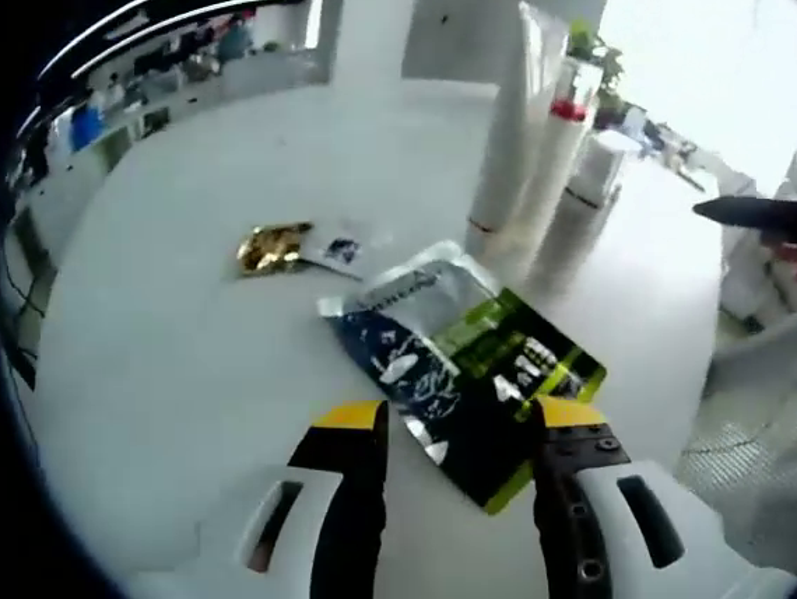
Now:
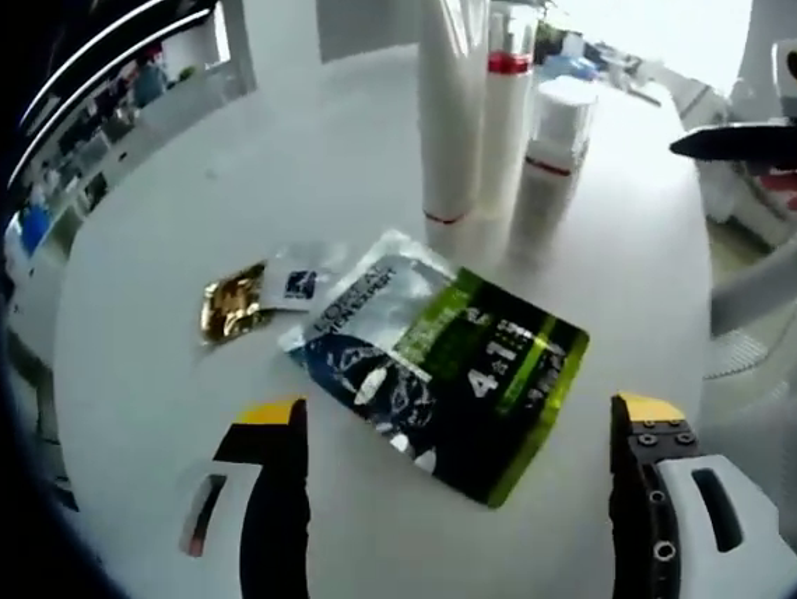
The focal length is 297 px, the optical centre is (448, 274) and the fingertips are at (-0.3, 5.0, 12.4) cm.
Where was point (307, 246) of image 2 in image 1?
[357, 223]
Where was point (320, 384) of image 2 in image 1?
[350, 354]
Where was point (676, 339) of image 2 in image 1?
[678, 393]
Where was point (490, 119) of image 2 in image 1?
[542, 153]
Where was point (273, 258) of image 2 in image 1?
[322, 223]
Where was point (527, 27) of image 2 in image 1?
[591, 85]
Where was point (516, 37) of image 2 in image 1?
[579, 90]
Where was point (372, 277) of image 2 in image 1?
[421, 275]
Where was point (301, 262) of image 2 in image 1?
[348, 234]
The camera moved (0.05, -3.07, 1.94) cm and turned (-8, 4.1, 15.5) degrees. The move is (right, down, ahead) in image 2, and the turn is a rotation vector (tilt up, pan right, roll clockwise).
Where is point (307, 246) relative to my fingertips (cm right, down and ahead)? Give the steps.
Same point in image 1: (357, 223)
Lens distortion: small
Corrected for the turn = (357, 223) rotated by (8, -4.1, -15.5) degrees = (314, 209)
Parallax in y = 209 - 246 = -37 px
Pixels from centre = 209 - 274 = -65 px
Depth = (focal length × move down - pixels from centre × move ahead) / parallax = (297 × (-3.07) - (-65) × 1.94) / (-37) = (-911.79 - (-126.1)) / (-37) = -785.69 / (-37) = 21.2 cm
Right of the camera ≈ -11.0 cm
Down from the camera ≈ -2.2 cm
From the fingertips = (right, down, depth) - fingertips = (-11.0, -2.2, 21.2) - (-0.3, 5.0, 12.4) = (-10.7, -7.2, 8.8) cm
Would closing now pinch that exact spot? no
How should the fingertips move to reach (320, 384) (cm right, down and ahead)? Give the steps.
Same point in image 1: (350, 354)
Lens distortion: too large to triangulate
Estimated depth ≈ 14.6 cm
Right of the camera ≈ -7.1 cm
Down from the camera ≈ 6.1 cm
From the fingertips = (right, down, depth) - fingertips = (-7.1, 6.1, 14.6) - (-0.3, 5.0, 12.4) = (-6.8, 1.1, 2.2) cm
Would closing now pinch that exact spot? no
